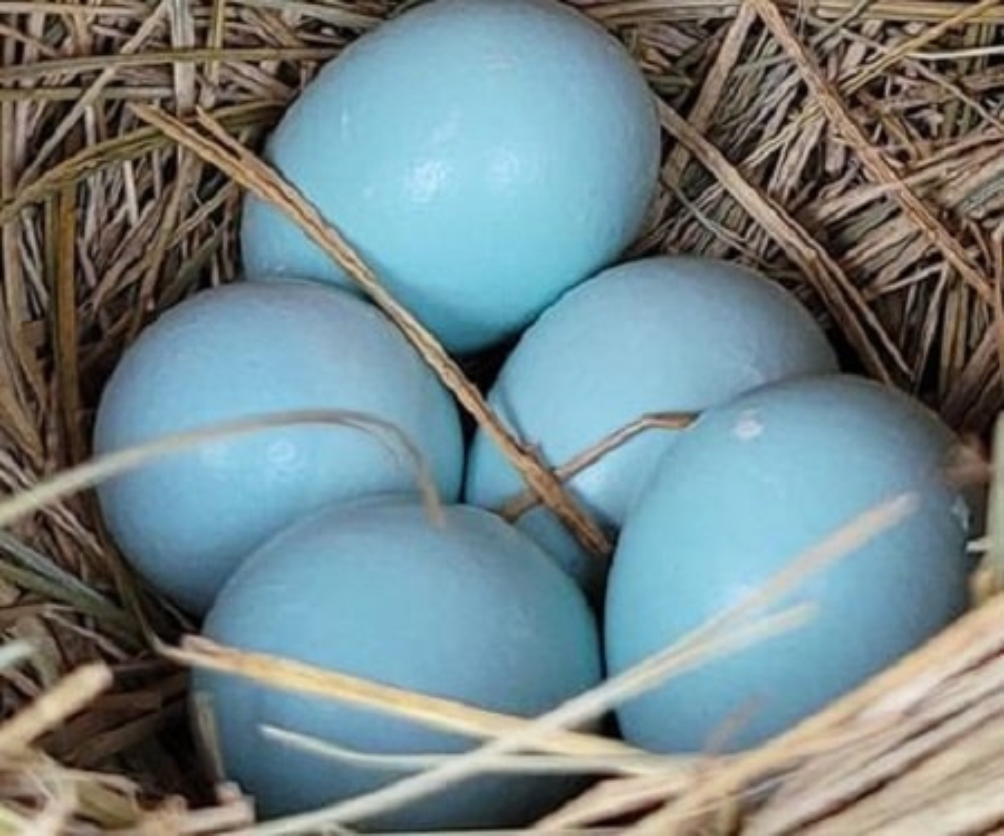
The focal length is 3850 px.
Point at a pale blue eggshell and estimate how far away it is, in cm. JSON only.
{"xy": [766, 527], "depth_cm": 16.5}
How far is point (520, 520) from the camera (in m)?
0.18
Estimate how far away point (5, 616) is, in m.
0.17
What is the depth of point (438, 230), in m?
0.18
